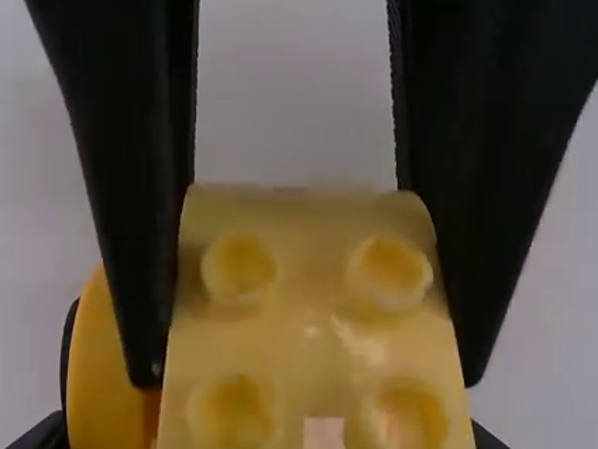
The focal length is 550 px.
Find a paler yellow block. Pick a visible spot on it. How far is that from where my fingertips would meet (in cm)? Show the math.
Where the fingertips would meet: at (253, 441), depth: about 9.5 cm
Paler yellow block: at (315, 397), depth: about 6.1 cm
Ahead = object depth - fingertip depth = 6.1 - 9.5 = -3.4 cm
Right of the fingertips: about 0.7 cm
Down from the fingertips: about -1.7 cm
Distance = sqrt(ahead^2 + right^2 + down^2) = sqrt((-3.4)^2 + 0.7^2 + (-1.7)^2) = 3.9 cm
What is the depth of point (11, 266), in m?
0.125
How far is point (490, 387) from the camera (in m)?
0.111
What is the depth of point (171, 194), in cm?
6.1
